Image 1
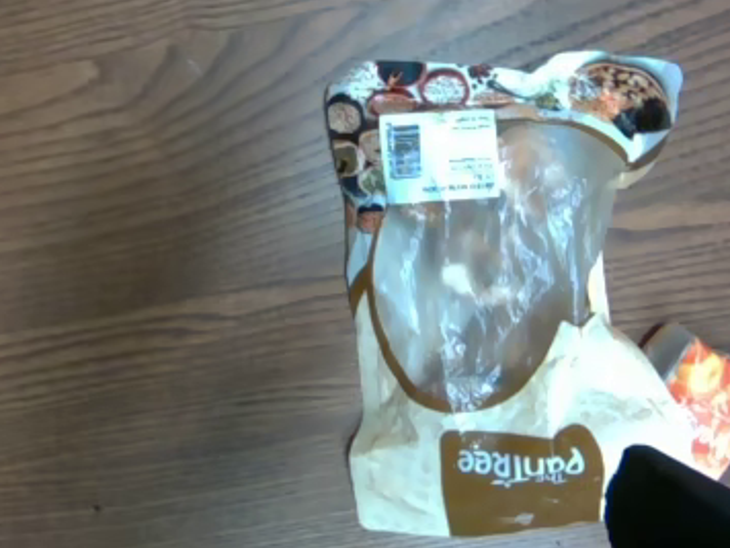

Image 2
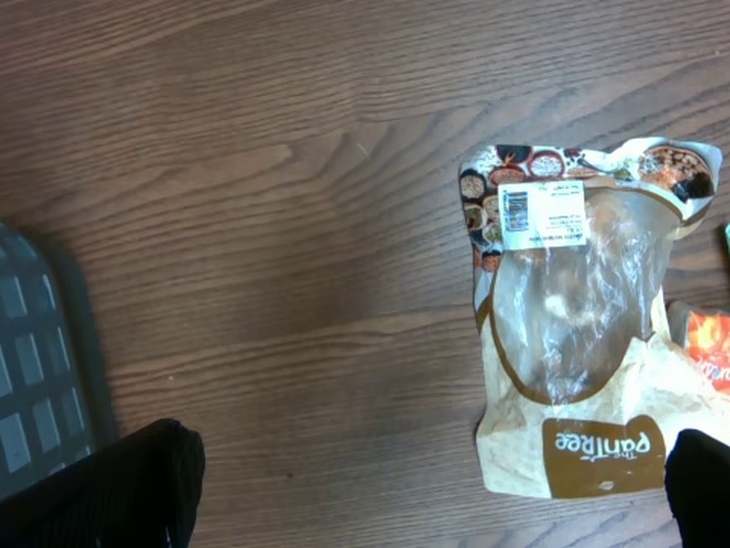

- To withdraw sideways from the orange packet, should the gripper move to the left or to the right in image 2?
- left
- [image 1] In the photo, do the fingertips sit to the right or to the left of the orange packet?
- left
